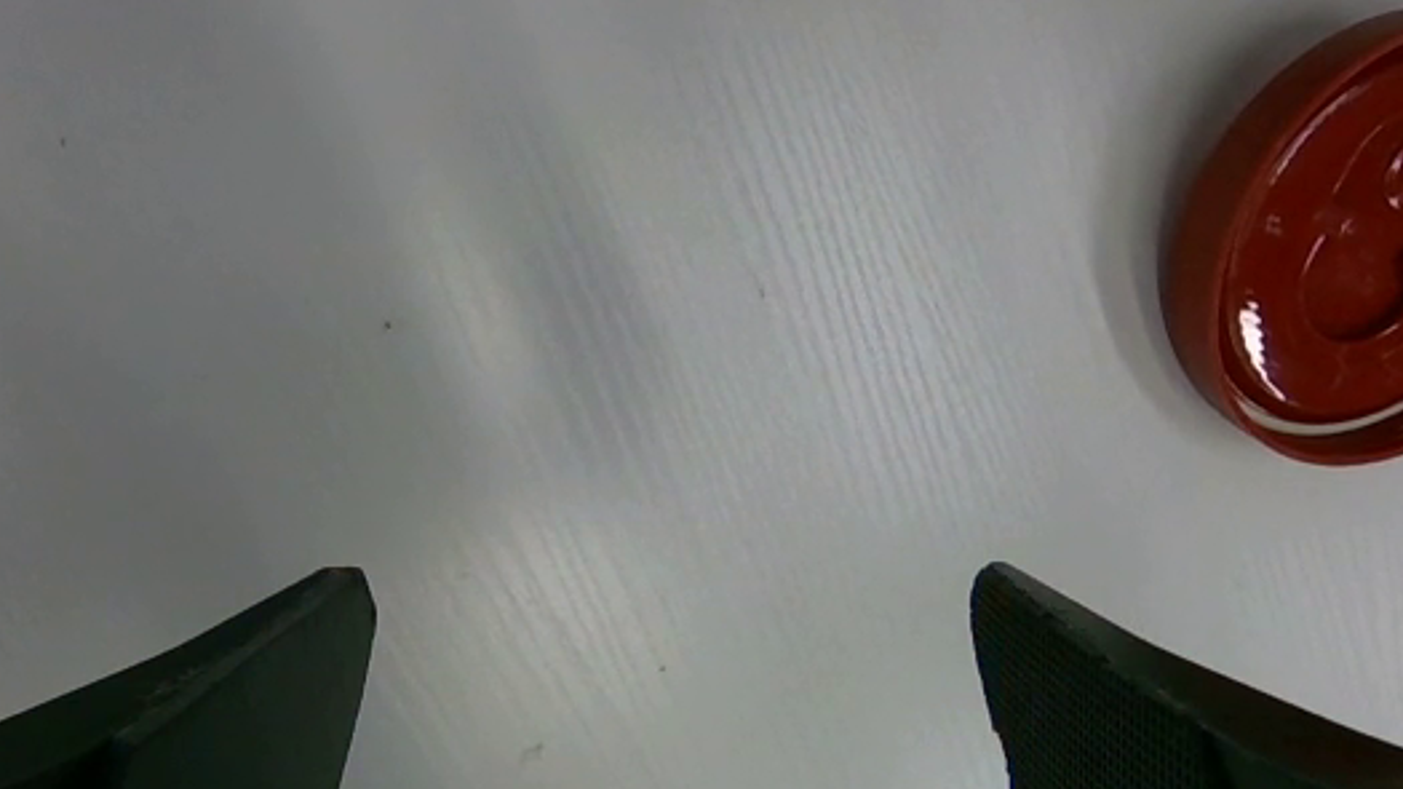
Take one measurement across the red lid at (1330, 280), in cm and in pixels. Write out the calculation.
True span: about 11.2 cm
Endpoints: (1330, 38), (1330, 461)
Span in pixels = 461 - 38 = 423 px
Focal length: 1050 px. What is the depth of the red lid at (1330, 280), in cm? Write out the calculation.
Depth = focal length * true span / span in pixels = 1050 * 11.2 / 423 = 27.8 cm
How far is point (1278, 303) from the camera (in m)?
0.270
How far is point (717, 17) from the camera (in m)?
0.231
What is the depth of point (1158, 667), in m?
0.103
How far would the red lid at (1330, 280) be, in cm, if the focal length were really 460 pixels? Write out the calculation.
Depth = focal length * true span / span in pixels = 460 * 11.2 / 423 = 12.2 cm
